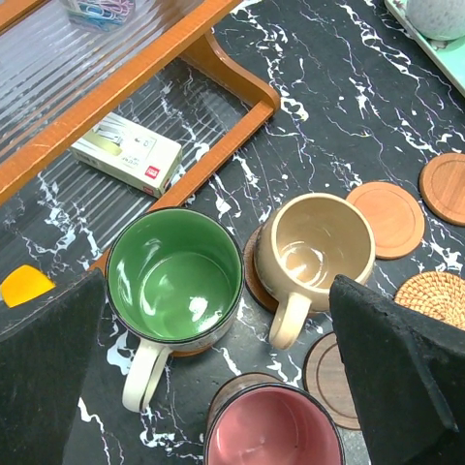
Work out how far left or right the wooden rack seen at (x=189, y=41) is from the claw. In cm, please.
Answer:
2.5 centimeters to the left
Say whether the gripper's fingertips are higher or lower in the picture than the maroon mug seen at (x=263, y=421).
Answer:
Higher
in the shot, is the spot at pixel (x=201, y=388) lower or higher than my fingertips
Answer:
Lower
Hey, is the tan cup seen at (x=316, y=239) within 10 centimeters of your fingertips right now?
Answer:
No
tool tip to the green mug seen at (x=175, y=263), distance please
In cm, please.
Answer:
About 22.9 centimeters
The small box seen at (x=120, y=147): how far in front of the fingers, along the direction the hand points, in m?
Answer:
About 0.245 meters
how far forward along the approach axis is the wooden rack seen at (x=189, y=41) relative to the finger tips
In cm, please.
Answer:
About 23.5 centimeters
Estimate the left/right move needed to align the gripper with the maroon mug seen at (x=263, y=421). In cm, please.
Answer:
3.1 centimeters to the right
